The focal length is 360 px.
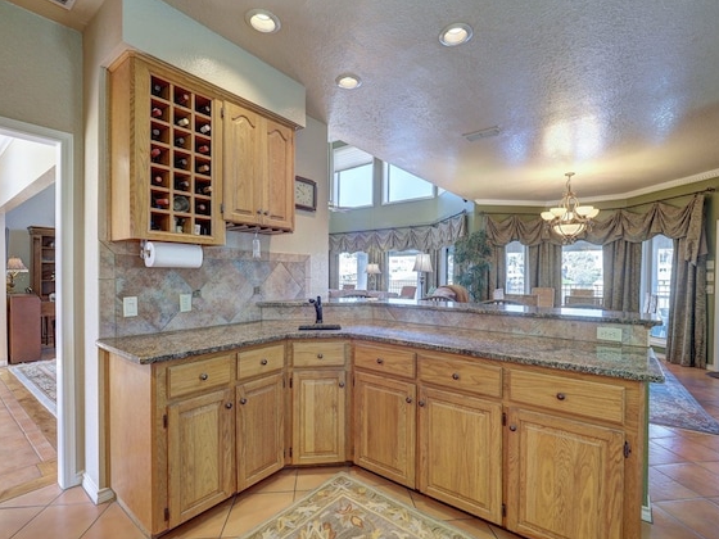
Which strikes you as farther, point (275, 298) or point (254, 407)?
point (275, 298)

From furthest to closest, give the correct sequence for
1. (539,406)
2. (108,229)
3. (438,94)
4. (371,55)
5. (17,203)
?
(17,203) > (438,94) > (371,55) > (108,229) > (539,406)

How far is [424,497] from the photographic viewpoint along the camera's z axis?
2.04 metres

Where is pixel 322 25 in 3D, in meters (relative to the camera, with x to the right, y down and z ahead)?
(-0.21, -1.37, 2.07)

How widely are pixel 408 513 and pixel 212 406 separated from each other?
3.91 ft

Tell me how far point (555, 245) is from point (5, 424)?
25.4ft

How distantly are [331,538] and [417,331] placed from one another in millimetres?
1235

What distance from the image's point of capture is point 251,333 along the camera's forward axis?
223 cm

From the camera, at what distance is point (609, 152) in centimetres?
416

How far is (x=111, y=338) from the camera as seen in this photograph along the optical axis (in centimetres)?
197

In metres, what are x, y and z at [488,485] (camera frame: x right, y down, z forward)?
(0.64, 1.07, 1.74)

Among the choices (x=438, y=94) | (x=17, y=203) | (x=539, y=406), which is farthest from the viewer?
(x=17, y=203)

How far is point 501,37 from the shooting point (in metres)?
2.17

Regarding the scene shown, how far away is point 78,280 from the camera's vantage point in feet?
6.71

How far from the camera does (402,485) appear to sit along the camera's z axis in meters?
2.12

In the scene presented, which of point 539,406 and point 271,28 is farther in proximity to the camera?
point 271,28

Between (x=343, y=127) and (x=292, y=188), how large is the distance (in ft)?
4.08

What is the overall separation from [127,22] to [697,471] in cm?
426

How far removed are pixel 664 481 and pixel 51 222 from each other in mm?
8902

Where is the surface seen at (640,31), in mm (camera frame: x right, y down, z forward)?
(1591, -1348, 2106)

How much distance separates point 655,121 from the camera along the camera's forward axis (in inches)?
131

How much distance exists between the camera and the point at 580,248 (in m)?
6.68

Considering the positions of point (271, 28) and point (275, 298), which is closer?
point (271, 28)
